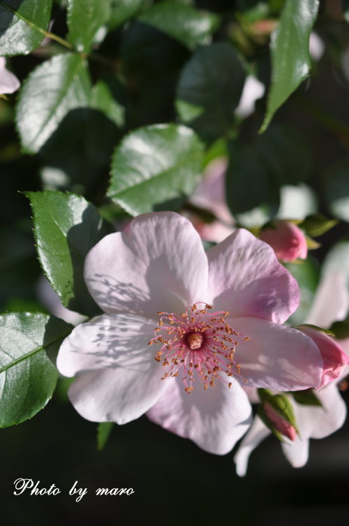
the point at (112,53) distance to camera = 11.0 inches
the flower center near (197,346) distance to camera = 9.7 inches
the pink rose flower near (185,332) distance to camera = 9.7 inches
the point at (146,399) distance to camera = 9.0 inches
